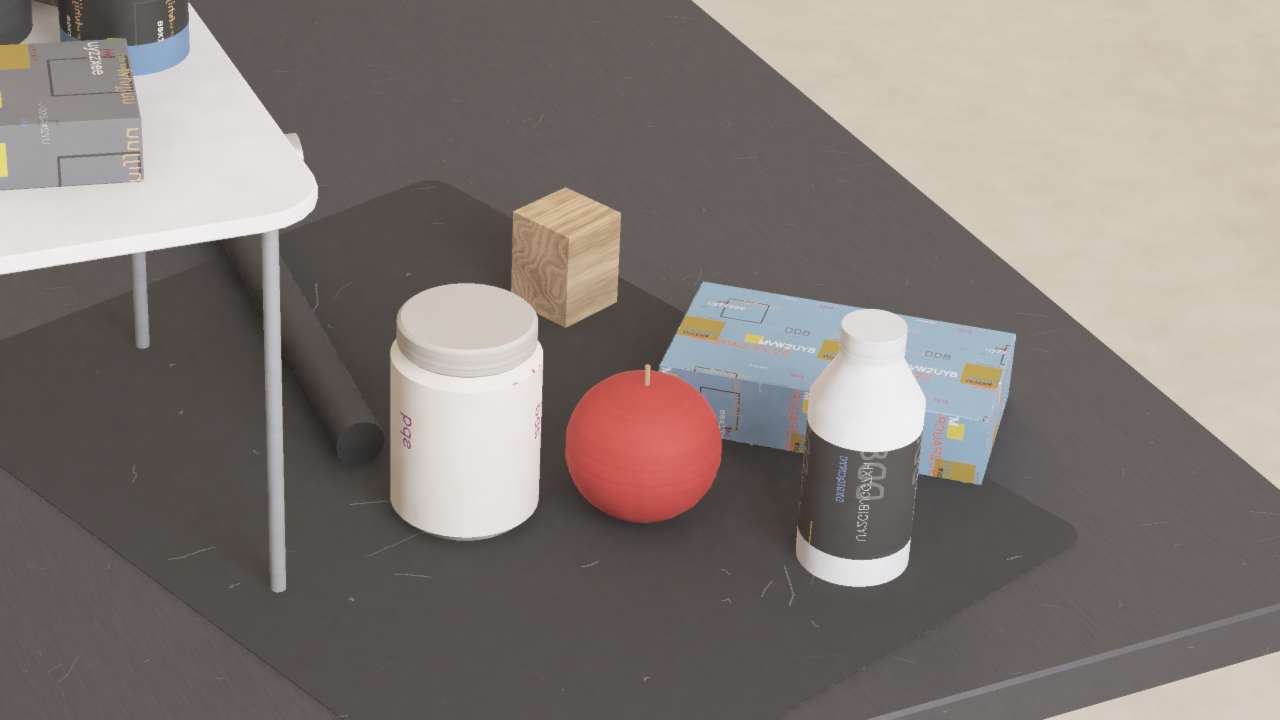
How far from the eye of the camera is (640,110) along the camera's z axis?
1794 millimetres

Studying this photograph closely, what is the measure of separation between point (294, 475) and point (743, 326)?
0.243m

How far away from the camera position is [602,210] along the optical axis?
155.9 cm

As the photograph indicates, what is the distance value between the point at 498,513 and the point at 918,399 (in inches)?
8.07

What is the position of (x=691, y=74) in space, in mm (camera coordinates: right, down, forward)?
(32, -180, 1842)

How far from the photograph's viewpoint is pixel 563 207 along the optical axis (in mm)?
1560

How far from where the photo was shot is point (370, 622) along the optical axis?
1.324 m

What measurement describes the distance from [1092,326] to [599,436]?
163.2cm

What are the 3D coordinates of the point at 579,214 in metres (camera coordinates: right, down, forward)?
(-0.032, -0.077, 1.554)

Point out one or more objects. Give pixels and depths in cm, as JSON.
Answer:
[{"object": "jar", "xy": [465, 411], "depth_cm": 134.0}, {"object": "box", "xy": [795, 341], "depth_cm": 148.3}]

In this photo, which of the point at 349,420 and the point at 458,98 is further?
the point at 458,98

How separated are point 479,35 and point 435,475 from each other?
0.580 meters

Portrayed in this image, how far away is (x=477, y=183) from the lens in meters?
1.701

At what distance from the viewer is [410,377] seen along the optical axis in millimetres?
1343

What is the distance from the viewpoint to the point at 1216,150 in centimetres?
328.5

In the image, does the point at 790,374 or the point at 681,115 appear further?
the point at 681,115

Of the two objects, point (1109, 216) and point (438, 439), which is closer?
point (438, 439)

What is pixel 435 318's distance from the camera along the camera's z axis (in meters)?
1.352
